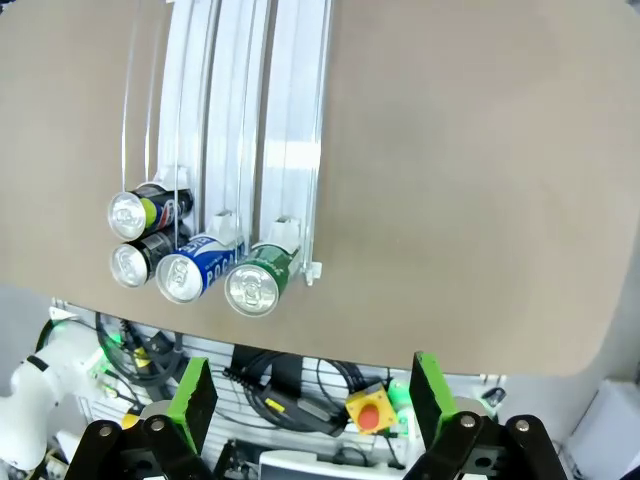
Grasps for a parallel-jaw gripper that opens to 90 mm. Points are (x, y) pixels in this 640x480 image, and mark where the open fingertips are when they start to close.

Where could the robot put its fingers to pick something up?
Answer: [[230, 263], [288, 299]]

